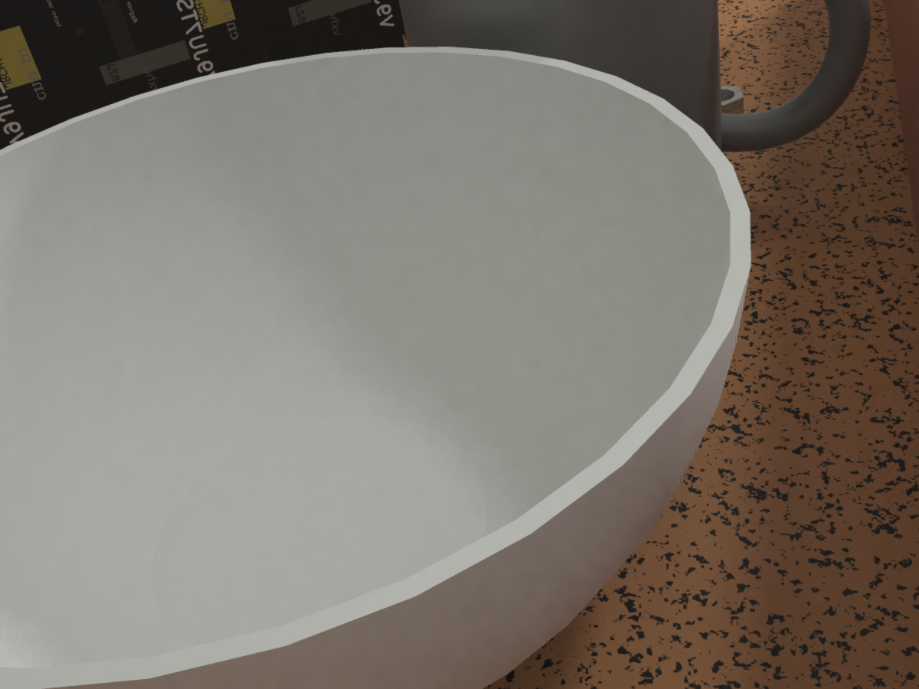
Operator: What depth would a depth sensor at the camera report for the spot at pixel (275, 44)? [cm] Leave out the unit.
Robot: 38.2
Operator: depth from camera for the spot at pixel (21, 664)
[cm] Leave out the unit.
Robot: 19.7
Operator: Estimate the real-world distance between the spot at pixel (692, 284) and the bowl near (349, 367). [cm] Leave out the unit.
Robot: 9.7
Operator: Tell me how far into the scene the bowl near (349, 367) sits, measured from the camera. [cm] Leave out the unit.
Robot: 26.9
